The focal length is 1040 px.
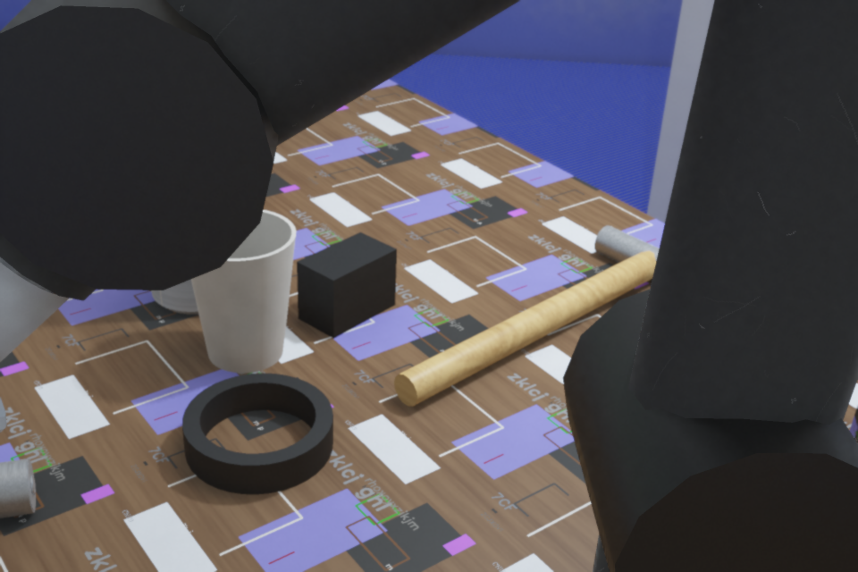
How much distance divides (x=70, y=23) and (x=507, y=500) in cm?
43.7

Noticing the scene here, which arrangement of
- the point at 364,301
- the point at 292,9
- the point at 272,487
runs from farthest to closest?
the point at 364,301 > the point at 272,487 > the point at 292,9

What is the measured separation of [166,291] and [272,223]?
0.116m

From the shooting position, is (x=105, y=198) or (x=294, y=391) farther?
(x=294, y=391)

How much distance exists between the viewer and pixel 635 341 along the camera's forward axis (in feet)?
1.363

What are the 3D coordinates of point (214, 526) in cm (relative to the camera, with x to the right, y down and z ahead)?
(-13.0, 14.6, 63.4)

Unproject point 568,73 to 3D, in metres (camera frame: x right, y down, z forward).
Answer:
(0.494, -0.750, 3.684)

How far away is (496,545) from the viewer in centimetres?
63.1

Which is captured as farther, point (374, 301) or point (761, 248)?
point (374, 301)

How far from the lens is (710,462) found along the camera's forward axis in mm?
348

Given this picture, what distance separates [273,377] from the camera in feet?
2.389

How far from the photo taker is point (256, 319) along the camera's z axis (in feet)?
2.445

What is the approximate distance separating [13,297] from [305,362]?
0.417 metres

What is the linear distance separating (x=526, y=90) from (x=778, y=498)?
325.2 cm

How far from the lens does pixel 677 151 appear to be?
2.389 metres

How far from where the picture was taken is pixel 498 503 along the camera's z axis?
663mm

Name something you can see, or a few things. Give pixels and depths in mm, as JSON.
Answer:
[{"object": "hammer", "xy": [534, 319], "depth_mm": 809}]

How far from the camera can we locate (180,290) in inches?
32.28
